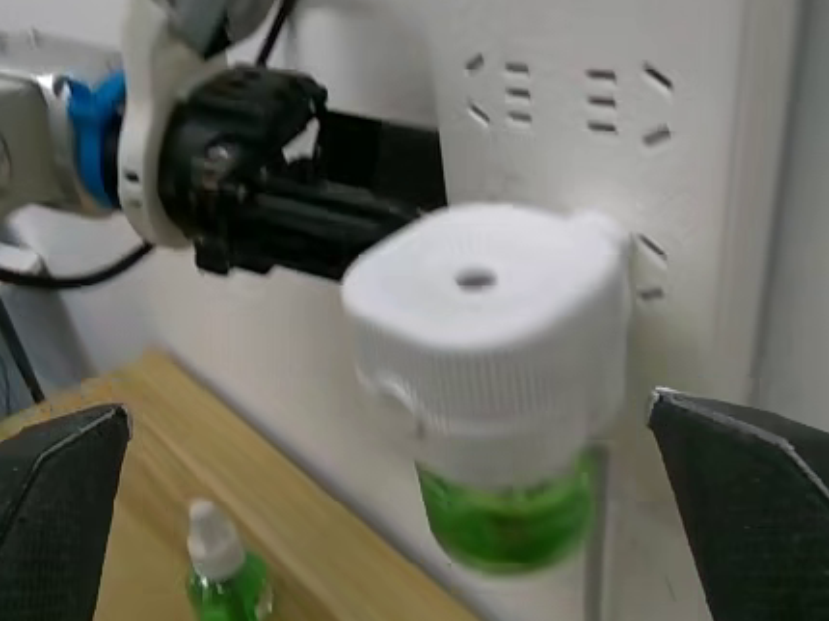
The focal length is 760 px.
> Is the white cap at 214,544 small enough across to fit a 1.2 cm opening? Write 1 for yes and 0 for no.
0
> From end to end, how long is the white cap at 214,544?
roughly 4.4 cm
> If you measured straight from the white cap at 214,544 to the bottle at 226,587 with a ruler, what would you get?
roughly 2.7 cm
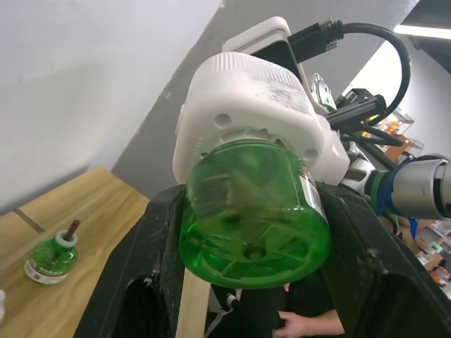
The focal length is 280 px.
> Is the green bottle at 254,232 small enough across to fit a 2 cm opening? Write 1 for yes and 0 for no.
0
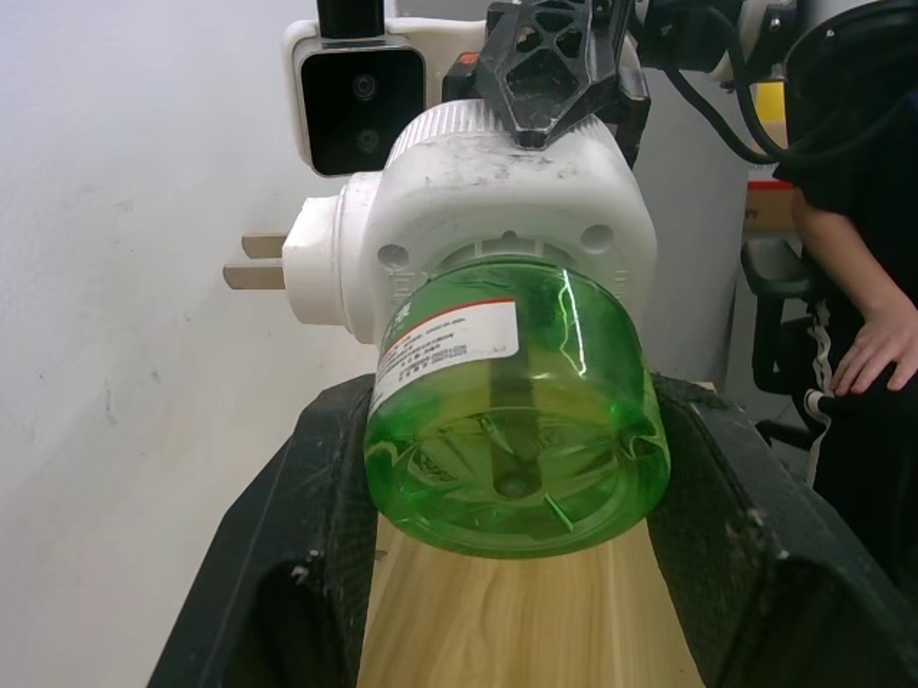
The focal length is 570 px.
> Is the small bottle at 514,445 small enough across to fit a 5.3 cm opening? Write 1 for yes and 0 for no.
1
